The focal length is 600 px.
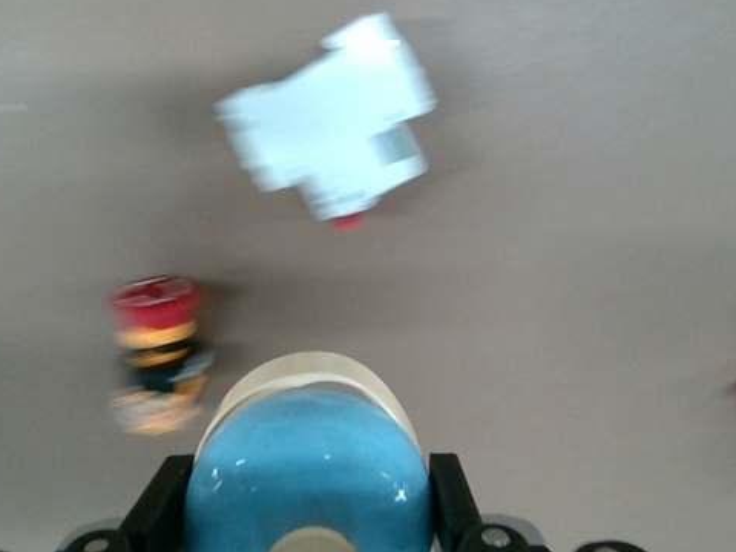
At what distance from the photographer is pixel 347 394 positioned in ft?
0.45

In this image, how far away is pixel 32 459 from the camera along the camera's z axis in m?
0.36

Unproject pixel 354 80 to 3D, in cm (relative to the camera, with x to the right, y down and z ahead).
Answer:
(-0.5, -8.0, 24.0)

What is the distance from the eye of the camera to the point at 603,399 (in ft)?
1.04

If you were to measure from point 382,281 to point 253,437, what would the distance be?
185mm

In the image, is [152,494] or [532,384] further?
[532,384]

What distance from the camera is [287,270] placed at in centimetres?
30.6

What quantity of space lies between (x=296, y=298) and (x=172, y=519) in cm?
18.4

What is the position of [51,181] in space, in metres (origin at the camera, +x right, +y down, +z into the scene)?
(-0.163, -0.049, 0.298)

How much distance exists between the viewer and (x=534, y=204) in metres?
0.29

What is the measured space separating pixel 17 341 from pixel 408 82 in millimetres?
261

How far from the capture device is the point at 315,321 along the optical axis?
0.32m

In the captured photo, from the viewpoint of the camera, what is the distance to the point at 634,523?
34.3cm

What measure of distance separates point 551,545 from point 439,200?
0.22m

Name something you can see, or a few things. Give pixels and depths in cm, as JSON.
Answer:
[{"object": "bell", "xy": [305, 508], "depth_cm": 11.7}]

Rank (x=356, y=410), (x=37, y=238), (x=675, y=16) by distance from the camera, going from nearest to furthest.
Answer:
(x=356, y=410)
(x=675, y=16)
(x=37, y=238)

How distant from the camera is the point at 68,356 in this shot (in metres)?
0.33

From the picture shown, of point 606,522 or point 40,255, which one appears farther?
point 606,522
